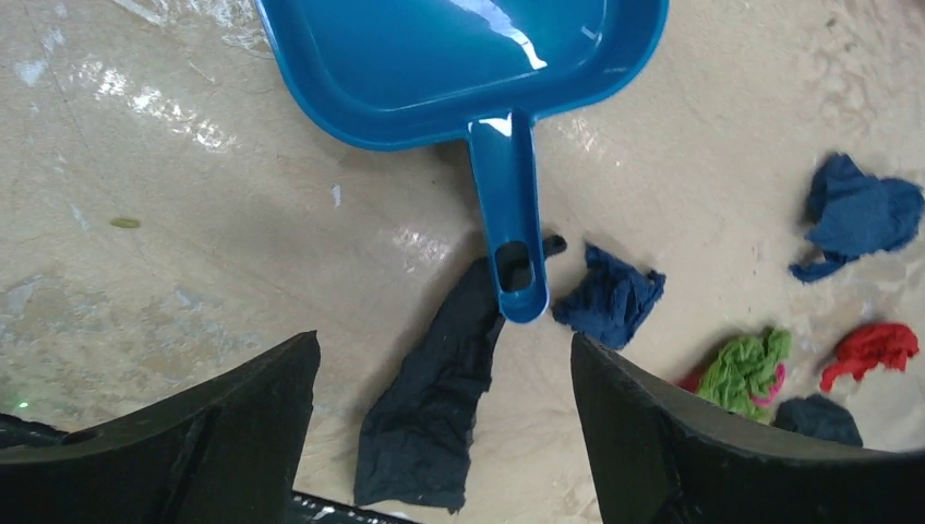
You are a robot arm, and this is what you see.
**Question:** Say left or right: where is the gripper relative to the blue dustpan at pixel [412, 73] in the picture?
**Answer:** right

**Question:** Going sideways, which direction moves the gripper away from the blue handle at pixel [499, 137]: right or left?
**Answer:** left

